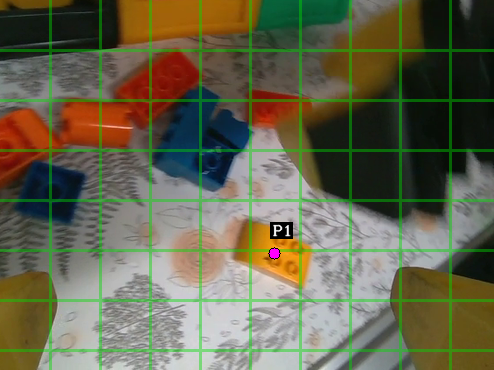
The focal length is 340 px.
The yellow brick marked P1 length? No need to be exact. It comes to about 6 centimetres.
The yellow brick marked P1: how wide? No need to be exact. Best guess: 3 centimetres.
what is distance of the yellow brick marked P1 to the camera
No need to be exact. 25 centimetres, roughly.
